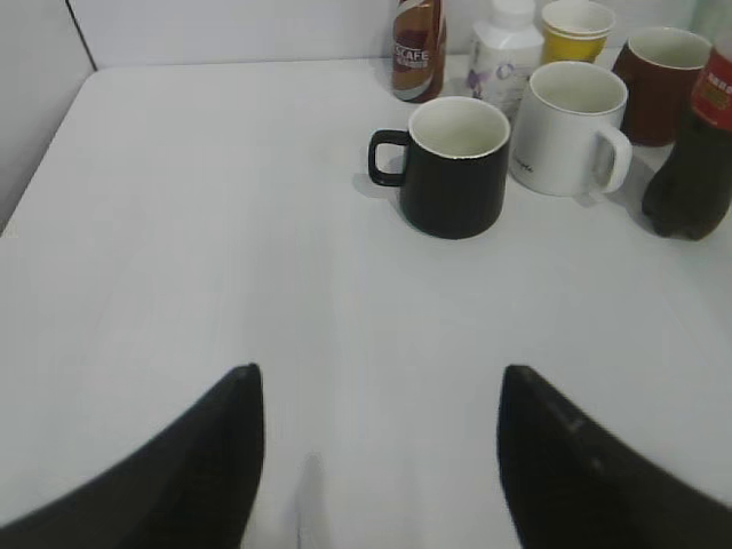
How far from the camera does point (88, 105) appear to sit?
0.61 meters

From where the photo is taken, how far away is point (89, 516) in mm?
68

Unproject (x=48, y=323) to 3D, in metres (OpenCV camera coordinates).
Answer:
(-0.234, 0.050, 0.418)

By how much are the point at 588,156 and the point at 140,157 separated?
414 millimetres

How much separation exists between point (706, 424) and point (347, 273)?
10.36 inches

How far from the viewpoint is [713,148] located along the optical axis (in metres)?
0.41

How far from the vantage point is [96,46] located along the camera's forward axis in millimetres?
647

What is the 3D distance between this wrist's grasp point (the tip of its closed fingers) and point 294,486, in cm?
24.4

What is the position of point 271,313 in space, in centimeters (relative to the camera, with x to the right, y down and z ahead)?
(-7.1, 4.4, 42.1)

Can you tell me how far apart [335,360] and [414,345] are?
2.24 inches

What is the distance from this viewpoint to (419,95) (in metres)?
0.60

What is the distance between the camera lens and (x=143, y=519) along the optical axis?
67 mm

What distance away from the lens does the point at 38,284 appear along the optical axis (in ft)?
1.45

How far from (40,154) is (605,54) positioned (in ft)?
2.10

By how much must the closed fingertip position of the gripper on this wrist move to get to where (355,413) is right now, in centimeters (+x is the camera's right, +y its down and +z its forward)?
(-0.9, 7.1, 24.5)

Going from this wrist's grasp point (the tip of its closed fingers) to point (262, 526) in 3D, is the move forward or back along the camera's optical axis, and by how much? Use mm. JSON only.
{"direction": "forward", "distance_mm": 200}

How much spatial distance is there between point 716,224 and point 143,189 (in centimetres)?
49.2

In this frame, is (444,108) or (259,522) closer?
(259,522)

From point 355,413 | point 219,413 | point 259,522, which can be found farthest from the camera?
point 355,413

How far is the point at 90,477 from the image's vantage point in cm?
33.9

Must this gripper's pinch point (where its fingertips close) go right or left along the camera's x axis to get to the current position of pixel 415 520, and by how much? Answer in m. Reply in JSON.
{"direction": "right", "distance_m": 0.026}

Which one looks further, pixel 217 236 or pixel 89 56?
pixel 89 56

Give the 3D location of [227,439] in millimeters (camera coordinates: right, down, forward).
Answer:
(-24, 31, 96)

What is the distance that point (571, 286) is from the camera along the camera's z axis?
1.433 ft

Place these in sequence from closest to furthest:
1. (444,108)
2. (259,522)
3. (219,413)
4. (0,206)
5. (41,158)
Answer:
(219,413), (259,522), (444,108), (0,206), (41,158)

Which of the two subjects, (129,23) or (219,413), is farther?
(129,23)

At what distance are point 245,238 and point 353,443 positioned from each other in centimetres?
20.3
